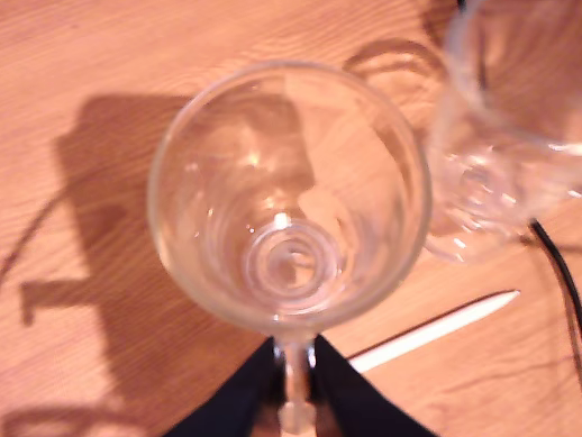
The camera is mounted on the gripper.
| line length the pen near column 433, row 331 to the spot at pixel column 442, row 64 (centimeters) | 15 |
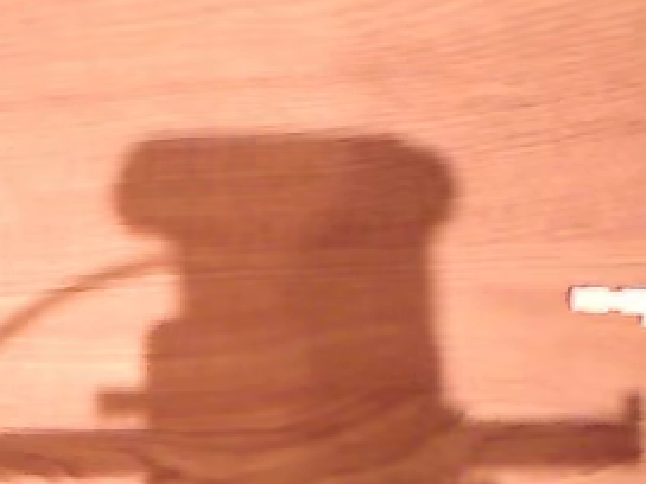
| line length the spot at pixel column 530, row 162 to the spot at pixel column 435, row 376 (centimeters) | 7 |
